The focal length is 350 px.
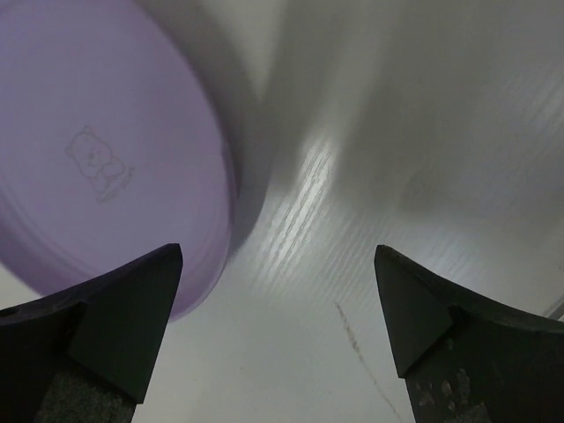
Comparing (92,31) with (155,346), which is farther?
(92,31)

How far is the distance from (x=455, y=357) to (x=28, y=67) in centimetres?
24.5

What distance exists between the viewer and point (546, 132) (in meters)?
0.137

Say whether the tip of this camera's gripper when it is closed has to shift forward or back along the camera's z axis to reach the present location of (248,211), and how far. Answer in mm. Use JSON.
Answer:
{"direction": "forward", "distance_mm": 39}

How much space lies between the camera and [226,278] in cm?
21.0

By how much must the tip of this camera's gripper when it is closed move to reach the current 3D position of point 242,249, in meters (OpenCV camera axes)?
(-0.021, 0.004, 0.049)

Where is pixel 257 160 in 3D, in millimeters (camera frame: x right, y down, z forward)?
(-16, -24, 175)

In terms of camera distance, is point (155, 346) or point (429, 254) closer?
point (155, 346)

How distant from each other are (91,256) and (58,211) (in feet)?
0.119

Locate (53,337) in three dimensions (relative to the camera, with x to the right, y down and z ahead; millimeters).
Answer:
(-48, 26, 70)

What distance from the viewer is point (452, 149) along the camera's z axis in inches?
5.84

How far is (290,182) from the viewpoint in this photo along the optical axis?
0.175 meters

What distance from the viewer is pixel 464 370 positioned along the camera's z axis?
0.073 meters

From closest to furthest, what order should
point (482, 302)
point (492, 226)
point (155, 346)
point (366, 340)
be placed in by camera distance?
point (482, 302) → point (155, 346) → point (492, 226) → point (366, 340)

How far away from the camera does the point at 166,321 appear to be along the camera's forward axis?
0.131 m

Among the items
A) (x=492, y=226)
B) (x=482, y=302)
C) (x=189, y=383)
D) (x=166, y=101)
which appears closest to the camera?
(x=482, y=302)

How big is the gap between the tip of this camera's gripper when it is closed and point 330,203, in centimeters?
4.2

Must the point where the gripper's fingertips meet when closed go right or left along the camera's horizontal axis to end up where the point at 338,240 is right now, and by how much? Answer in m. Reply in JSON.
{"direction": "right", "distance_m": 0.031}

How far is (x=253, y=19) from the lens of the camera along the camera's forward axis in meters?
0.151

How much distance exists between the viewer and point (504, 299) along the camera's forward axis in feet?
0.546

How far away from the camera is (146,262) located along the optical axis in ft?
0.387

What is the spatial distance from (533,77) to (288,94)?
9.8cm

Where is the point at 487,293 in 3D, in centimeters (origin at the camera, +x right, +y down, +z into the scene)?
(9.7, 4.2, 16.8)

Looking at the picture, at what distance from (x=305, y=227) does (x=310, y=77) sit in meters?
0.074

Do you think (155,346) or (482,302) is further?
(155,346)

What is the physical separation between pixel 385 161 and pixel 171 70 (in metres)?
0.113
